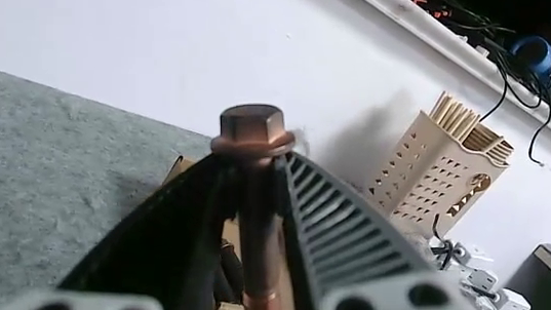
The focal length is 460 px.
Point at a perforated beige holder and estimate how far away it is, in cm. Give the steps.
Pixel: (438, 166)
Endpoints: (398, 142), (475, 200)
Size in the image = sqrt((475 - 398)^2 + (200 - 142)^2) = 96 px
Actual size ≈ 12.3 cm
Distance from the camera = focal length * actual size / size in the image = 460 * 12.3 / 96 = 58.9 cm
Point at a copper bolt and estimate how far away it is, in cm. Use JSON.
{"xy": [252, 198], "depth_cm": 11.4}
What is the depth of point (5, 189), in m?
0.30
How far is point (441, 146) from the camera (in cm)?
54.7
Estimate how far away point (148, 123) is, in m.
0.50
